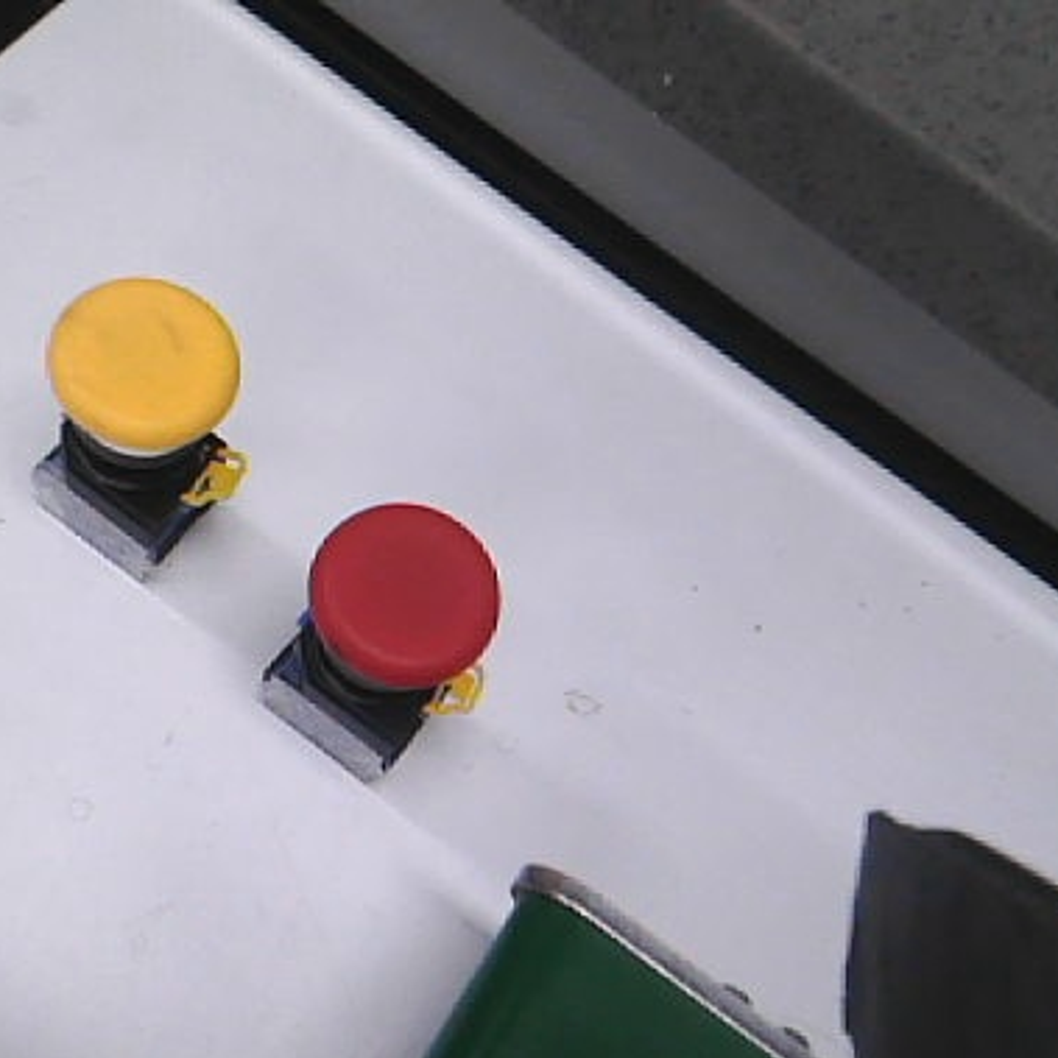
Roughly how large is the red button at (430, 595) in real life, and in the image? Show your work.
Physical size ≈ 3.7 cm
Edges: (311, 595), (498, 595)
Size in the image = 498 − 311 = 187 px
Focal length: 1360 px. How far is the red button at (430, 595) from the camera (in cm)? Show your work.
Distance from the camera = focal length × physical size / size in the image = 1360 × 3.7 / 187 = 26.9 cm
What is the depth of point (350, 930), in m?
0.314
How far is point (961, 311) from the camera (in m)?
0.336
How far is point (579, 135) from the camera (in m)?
0.379
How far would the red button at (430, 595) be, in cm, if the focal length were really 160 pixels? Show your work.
Distance from the camera = focal length × physical size / size in the image = 160 × 3.7 / 187 = 3.2 cm
